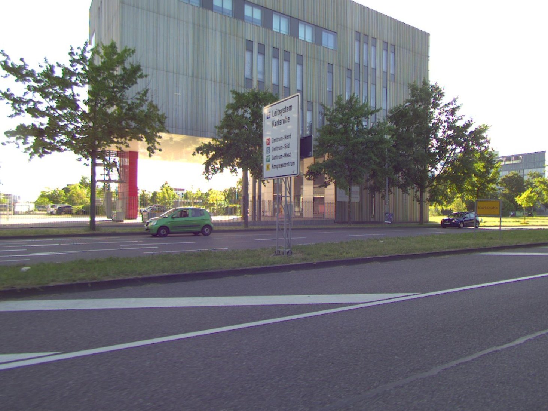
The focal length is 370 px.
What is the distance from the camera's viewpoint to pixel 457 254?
1123 centimetres

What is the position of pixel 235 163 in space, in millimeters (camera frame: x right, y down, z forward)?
(-2686, -2790, 25093)

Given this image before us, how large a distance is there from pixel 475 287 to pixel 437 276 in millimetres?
919

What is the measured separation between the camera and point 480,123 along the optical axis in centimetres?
3589

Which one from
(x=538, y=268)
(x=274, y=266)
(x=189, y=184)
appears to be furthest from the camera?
(x=189, y=184)

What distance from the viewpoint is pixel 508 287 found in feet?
22.8

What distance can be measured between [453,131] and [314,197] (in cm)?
1514

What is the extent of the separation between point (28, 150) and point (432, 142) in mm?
31848

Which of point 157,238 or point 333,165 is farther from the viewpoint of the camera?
point 333,165

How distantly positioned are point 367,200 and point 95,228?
101 feet

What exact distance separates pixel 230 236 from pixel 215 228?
10.7ft

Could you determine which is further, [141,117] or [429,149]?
[429,149]

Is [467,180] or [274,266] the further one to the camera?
[467,180]

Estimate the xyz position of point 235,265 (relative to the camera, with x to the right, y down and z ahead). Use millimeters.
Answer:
(-807, 1186, 7498)

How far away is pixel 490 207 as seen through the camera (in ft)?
53.2

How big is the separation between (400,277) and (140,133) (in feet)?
67.1

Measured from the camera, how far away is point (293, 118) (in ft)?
30.8

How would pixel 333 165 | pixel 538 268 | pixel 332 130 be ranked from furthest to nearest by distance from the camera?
pixel 332 130
pixel 333 165
pixel 538 268

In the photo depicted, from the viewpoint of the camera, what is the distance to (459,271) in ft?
27.6

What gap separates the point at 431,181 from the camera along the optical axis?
3946 centimetres

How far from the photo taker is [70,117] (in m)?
17.7

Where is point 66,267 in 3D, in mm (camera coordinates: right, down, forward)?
(-3770, 1077, 6502)

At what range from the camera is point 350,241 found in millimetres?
12465
